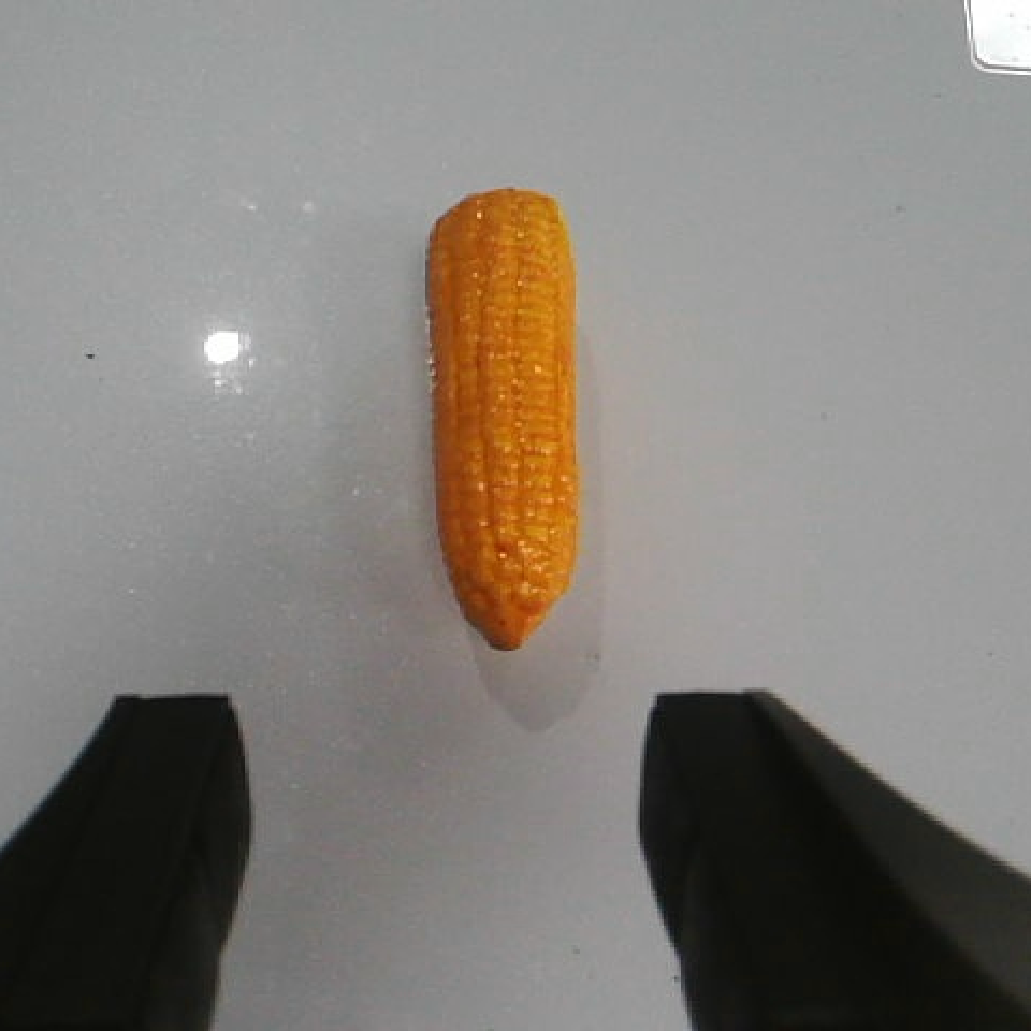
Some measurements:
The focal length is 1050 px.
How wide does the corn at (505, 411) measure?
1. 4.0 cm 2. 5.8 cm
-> 1
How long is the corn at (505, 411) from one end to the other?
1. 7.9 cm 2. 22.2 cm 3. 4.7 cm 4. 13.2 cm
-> 4
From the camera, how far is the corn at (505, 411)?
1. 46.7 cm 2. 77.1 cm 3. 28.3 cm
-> 3
